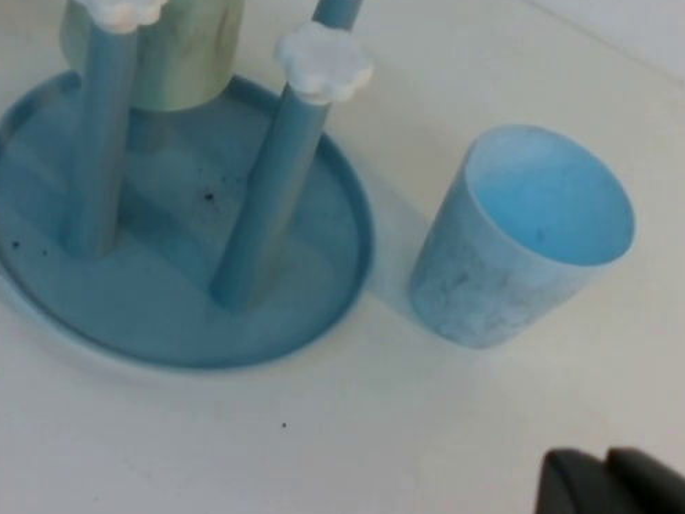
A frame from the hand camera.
**How much jaw opening does the light blue cup require? No need to be exact.**
roughly 68mm

**Check the length of the light blue cup. No need to be exact.**
roughly 102mm

**For this image, determine the depth of the light blue cup. No need to be exact.**
roughly 398mm

